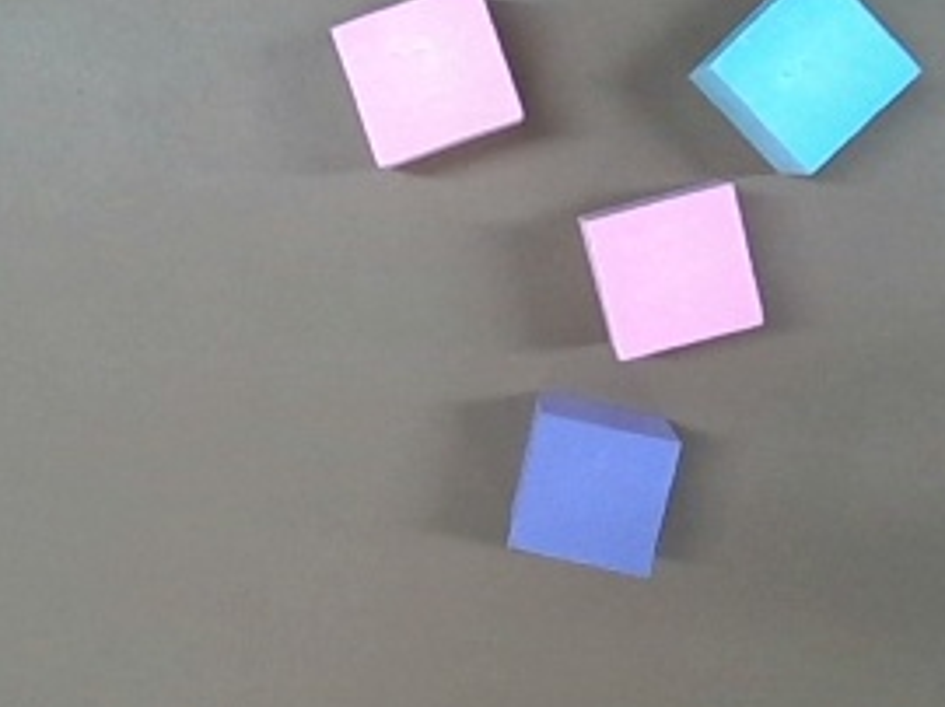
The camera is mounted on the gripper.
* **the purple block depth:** 57.2 cm.
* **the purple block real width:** 6.5 cm.
